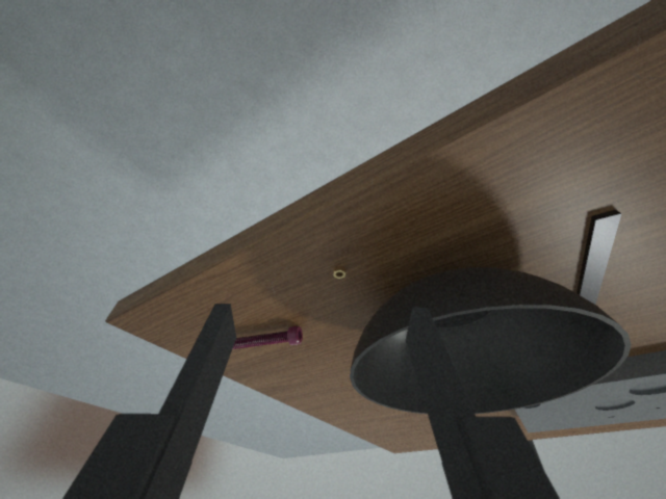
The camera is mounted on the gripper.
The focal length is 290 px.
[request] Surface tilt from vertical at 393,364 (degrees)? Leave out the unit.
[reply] 33
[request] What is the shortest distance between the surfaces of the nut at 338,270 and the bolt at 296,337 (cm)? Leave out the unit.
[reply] 9.0
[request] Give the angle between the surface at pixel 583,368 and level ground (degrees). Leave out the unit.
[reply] 77
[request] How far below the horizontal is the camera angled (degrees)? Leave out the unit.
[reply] 45
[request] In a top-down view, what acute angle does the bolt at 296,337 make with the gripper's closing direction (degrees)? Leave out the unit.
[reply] 20
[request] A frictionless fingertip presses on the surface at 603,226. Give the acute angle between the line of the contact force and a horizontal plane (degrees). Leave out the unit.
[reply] 90
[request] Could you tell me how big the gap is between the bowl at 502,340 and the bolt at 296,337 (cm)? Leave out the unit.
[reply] 7.0
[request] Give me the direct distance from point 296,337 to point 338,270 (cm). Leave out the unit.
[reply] 10.1
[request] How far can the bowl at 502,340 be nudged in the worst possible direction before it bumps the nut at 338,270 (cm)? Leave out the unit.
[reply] 3.7
